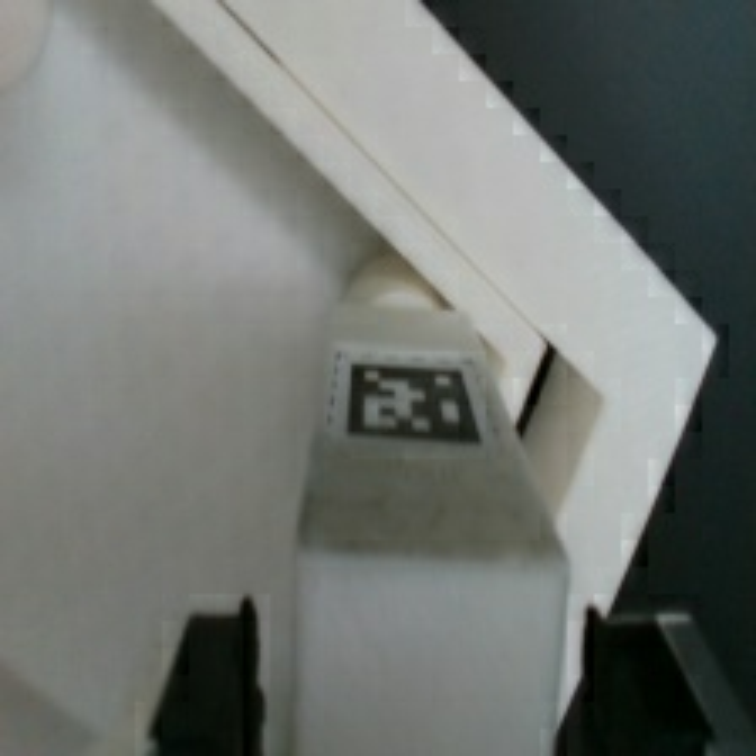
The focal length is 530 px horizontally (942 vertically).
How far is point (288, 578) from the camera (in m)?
0.15
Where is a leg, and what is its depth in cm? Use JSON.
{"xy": [423, 507], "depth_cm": 6.4}
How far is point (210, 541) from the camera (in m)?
0.15
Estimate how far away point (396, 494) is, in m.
0.07
